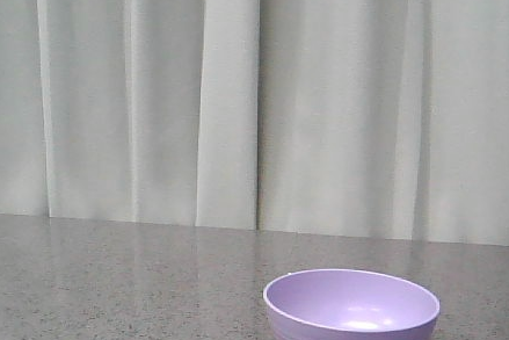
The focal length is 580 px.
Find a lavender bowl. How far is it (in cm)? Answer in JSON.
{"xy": [365, 319], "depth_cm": 48.9}
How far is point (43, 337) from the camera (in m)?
0.484
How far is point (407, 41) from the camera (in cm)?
81.6
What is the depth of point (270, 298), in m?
0.449
